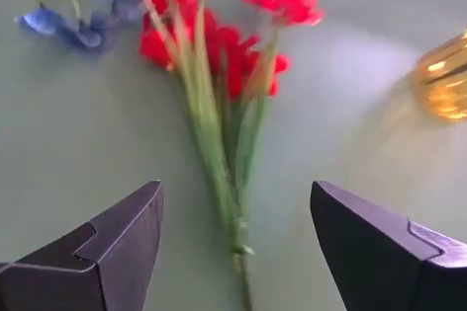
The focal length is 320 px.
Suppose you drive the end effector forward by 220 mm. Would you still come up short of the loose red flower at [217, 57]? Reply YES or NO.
NO.
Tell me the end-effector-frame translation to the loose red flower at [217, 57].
9 mm to the left, then 35 mm up, then 118 mm forward.
